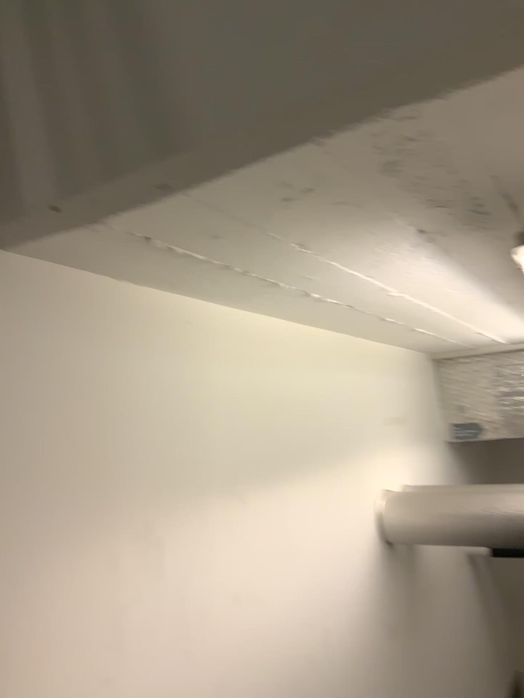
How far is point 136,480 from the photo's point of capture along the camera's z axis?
0.87 meters

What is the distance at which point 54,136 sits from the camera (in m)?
0.65

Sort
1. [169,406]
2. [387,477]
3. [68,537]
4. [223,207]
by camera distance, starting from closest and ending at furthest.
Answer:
[223,207] < [68,537] < [169,406] < [387,477]

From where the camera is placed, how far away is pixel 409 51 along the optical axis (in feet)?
1.44

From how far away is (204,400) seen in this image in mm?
1057

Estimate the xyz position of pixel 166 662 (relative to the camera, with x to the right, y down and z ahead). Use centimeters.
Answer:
(-14, 49, 88)

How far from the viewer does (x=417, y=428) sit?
2.21 m

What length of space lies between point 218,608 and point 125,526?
28 cm

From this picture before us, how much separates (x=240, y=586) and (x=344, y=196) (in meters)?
0.77

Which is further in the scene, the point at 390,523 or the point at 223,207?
the point at 390,523

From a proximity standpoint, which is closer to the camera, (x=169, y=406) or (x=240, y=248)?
(x=240, y=248)

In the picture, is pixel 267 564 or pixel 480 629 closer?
pixel 267 564

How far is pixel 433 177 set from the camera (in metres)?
0.59

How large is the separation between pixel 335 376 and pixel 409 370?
703 millimetres

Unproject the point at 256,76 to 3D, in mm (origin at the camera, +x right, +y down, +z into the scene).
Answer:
(-4, -237, 520)

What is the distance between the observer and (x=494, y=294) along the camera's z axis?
1.20 metres

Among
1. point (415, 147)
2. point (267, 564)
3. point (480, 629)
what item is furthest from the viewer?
point (480, 629)

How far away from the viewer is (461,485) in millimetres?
2635

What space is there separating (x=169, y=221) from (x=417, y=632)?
1.76m

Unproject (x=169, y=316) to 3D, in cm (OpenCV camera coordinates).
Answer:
(-16, -4, 100)

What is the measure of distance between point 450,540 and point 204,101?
146cm

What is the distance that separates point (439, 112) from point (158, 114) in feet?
0.91

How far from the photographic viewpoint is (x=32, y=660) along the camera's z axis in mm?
693
